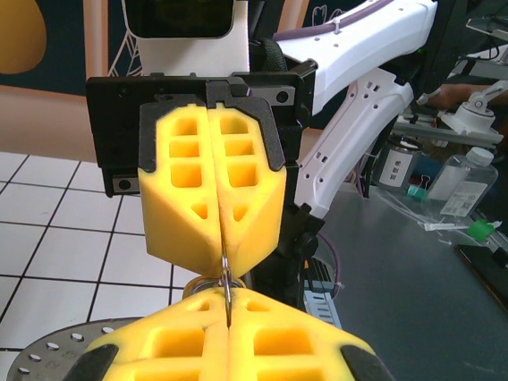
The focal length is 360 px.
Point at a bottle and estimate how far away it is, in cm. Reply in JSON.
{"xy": [467, 176], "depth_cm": 70.1}
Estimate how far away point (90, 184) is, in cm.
65.7
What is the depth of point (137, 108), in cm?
15.7
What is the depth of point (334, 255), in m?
0.588
